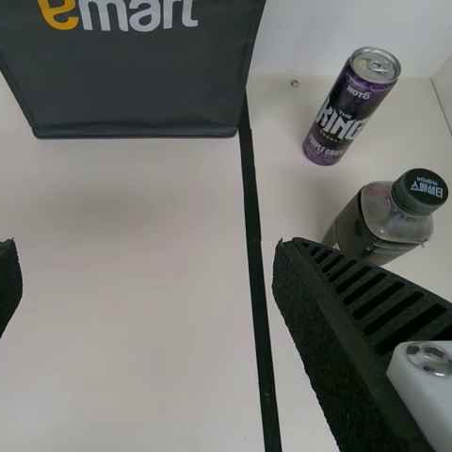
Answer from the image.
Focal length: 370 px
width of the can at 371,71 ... 0.053 meters
